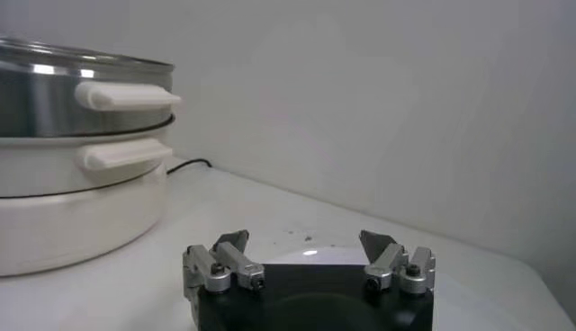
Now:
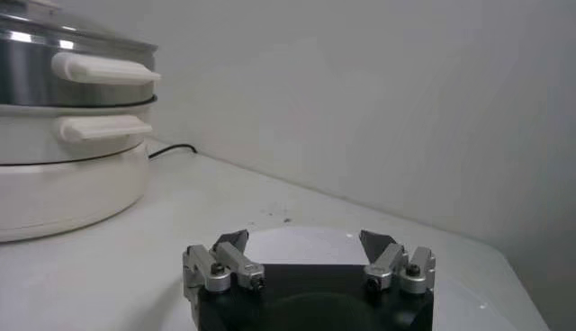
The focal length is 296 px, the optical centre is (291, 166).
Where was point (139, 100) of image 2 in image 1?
[159, 122]
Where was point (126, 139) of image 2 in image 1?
[146, 163]
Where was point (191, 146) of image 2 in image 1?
[206, 160]
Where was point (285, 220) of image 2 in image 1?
[306, 239]
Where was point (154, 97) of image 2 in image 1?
[172, 117]
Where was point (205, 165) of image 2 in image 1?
[221, 181]
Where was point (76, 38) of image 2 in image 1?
[96, 66]
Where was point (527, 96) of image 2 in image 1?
[557, 104]
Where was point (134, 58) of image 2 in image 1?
[153, 81]
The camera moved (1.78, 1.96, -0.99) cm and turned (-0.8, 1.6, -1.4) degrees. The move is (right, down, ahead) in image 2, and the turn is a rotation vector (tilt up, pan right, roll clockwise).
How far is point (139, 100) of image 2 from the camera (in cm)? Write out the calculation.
Same point in image 1: (159, 122)
Lens distortion: small
With the camera's turn undone = (159, 122) rotated by (0.8, -1.6, 1.4) degrees = (150, 114)
Disparity in y = 114 - 100 = 14 px
Pixels from centre = 114 - 166 = -52 px
Depth = (focal length × move down - pixels from centre × move ahead) / disparity = (296 × 1.96 - (-52) × (-0.99)) / 14 = (580.16 - 51.48) / 14 = 528.68 / 14 = 37.8 cm
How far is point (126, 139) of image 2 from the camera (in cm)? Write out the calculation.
Same point in image 1: (146, 163)
Lens distortion: small
With the camera's turn undone = (146, 163) rotated by (0.8, -1.6, 1.4) degrees = (136, 155)
Disparity in y = 155 - 139 = 16 px
Pixels from centre = 155 - 166 = -11 px
Depth = (focal length × move down - pixels from centre × move ahead) / disparity = (296 × 1.96 - (-11) × (-0.99)) / 16 = (580.16 - 10.89) / 16 = 569.27 / 16 = 35.6 cm
